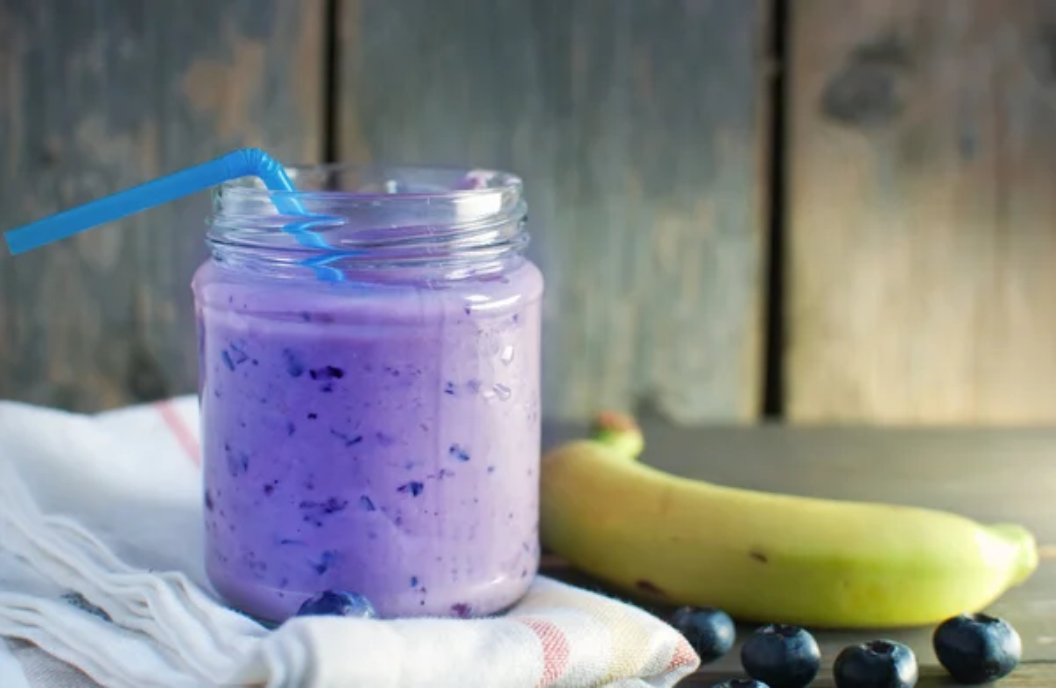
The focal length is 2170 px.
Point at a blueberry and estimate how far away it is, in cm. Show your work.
Pixel: (338, 606)
Opposite edges: (303, 604), (372, 606)
Size in pixels = √((372 - 303)² + (606 - 604)²) = 69 px
True size ≈ 1.5 cm
Depth = focal length × true size / size in pixels = 2170 × 1.5 / 69 = 47.2 cm
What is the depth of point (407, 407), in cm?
50.0
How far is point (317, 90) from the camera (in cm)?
76.1
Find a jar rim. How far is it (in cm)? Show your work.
Pixel: (372, 217)
Opposite edges: (210, 220), (523, 213)
Size in pixels = √((523 - 210)² + (220 - 213)²) = 313 px
True size ≈ 7.4 cm
Depth = focal length × true size / size in pixels = 2170 × 7.4 / 313 = 51.3 cm
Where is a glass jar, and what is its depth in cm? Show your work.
Pixel: (372, 391)
Opposite edges: (368, 169), (382, 616)
Size in pixels = √((382 - 368)² + (616 - 169)²) = 447 px
True size ≈ 10.5 cm
Depth = focal length × true size / size in pixels = 2170 × 10.5 / 447 = 51.0 cm
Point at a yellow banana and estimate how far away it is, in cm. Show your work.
Pixel: (766, 544)
Opposite edges: (541, 505), (1019, 583)
Size in pixels = √((1019 - 541)² + (583 - 505)²) = 484 px
True size ≈ 12.2 cm
Depth = focal length × true size / size in pixels = 2170 × 12.2 / 484 = 54.7 cm
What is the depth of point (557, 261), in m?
0.784
